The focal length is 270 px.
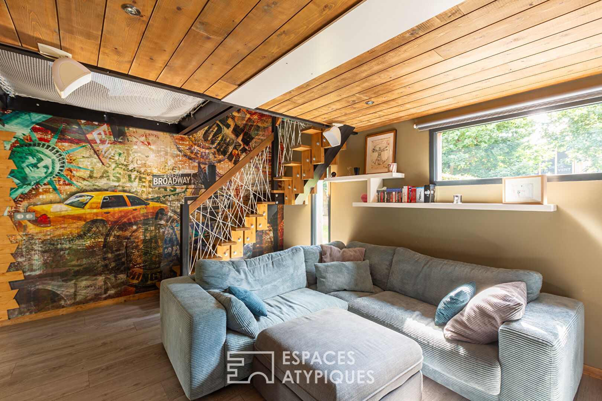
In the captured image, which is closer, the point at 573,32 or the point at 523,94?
the point at 573,32

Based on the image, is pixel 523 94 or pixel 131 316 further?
pixel 131 316

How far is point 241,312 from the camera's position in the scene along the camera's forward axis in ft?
6.77

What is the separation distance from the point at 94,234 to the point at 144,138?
1373mm

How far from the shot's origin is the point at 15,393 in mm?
1959

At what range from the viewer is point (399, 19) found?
136 centimetres

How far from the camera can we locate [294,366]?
1.68 m

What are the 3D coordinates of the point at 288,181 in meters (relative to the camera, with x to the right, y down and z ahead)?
(-0.20, -0.29, 4.21)

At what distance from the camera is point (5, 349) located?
252 cm

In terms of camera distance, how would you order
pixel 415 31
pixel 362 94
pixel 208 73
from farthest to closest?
pixel 362 94 > pixel 208 73 > pixel 415 31

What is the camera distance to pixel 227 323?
6.86 feet

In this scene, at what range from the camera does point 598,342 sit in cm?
219

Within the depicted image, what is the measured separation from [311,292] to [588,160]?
2.67 metres

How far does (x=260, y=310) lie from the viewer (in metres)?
2.27

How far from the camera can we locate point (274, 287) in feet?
9.29

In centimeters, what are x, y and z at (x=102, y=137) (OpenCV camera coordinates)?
(-250, -79, 347)

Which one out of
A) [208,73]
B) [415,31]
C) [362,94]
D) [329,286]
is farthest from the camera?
[329,286]

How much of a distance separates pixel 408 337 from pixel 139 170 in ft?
12.1

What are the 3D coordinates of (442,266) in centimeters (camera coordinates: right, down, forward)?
(137, 64, 266)

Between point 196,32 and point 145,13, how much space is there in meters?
0.25

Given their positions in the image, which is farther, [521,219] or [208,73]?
[521,219]

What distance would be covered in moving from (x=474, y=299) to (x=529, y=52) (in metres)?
1.70

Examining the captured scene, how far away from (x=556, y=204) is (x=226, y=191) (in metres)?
3.91
